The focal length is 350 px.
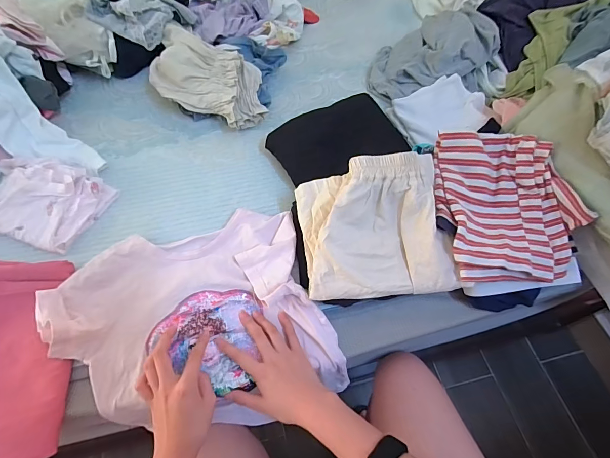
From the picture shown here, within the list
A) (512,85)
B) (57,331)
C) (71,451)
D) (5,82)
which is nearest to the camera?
(57,331)

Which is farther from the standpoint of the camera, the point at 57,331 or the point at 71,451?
the point at 71,451

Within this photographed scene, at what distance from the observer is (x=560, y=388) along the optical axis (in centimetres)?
99.8

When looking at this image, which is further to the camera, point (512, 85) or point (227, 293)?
point (512, 85)

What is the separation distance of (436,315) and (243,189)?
0.38m

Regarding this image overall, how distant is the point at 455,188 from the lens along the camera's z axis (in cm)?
49.3

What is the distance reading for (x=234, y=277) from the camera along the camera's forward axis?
525 millimetres

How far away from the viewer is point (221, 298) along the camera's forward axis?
1.692 ft

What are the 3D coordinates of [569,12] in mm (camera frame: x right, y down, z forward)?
(539, -441, 713)

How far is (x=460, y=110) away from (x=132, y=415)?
743 mm

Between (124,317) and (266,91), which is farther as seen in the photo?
(266,91)

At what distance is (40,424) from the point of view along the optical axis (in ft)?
1.39

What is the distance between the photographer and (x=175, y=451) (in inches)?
15.61

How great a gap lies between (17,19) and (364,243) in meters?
0.74

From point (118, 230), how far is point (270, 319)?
0.29m

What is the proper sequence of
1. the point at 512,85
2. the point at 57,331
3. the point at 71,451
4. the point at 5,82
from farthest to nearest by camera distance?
the point at 71,451 → the point at 512,85 → the point at 5,82 → the point at 57,331

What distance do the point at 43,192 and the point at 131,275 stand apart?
210mm

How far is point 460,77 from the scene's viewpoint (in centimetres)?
71.8

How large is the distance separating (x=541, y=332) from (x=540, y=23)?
807mm

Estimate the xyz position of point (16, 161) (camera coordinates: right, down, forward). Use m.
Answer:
(-0.490, -0.114, 0.590)

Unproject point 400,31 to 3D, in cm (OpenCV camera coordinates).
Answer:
(23.0, -47.7, 84.3)

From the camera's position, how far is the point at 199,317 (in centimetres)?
50.1

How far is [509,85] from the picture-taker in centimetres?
71.0
